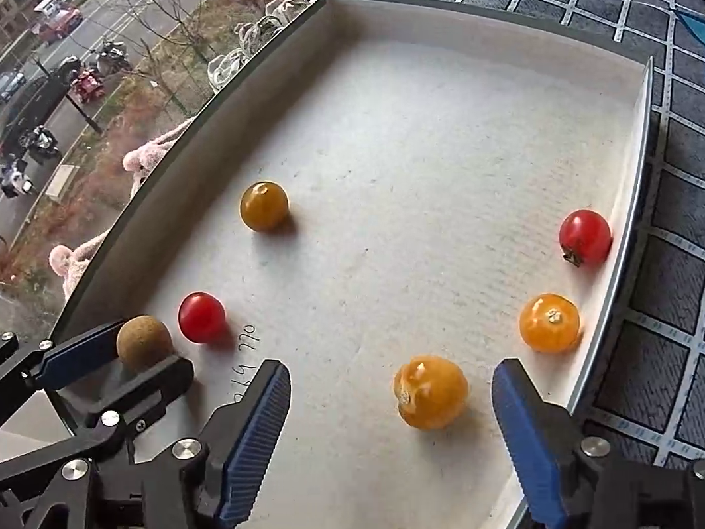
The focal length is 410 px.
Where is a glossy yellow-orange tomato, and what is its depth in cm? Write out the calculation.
Pixel: (431, 391)
Endpoints: (396, 400), (468, 383)
Apparent size = sqrt((468 - 396)^2 + (400 - 383)^2) = 74 px
Physical size: about 2.4 cm
Depth = focal length * physical size / apparent size = 410 * 2.4 / 74 = 13.3 cm
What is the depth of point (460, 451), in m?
0.134
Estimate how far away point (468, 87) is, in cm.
20.9
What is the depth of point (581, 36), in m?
0.177
